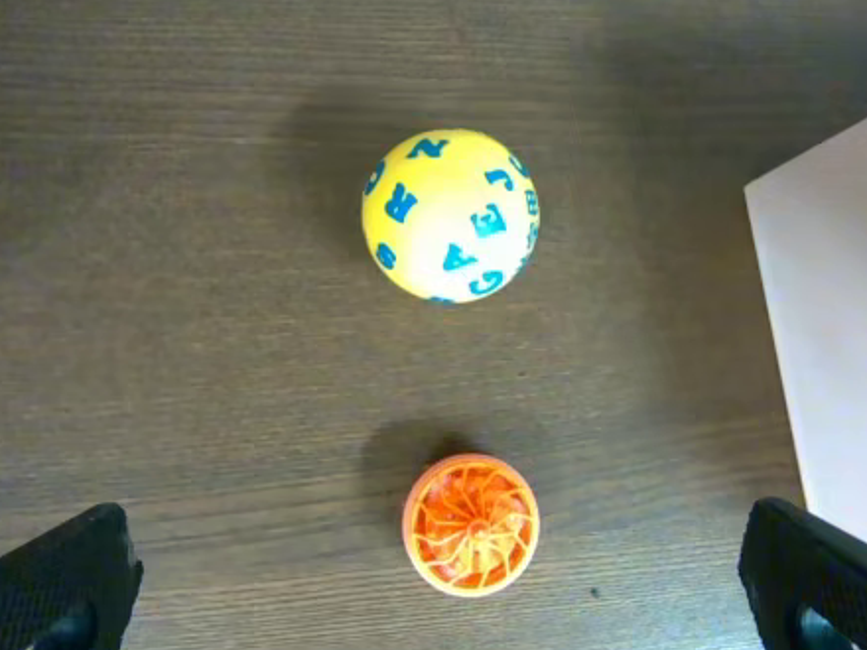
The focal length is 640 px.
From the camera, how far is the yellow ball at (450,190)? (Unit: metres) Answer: About 0.216 metres.
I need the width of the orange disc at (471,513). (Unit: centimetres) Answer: About 5.1 centimetres.
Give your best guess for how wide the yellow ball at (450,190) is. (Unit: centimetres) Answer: About 6.3 centimetres.
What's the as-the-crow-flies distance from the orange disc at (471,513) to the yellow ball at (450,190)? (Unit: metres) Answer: About 0.118 metres.
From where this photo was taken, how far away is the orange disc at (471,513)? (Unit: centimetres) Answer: About 23.7 centimetres.
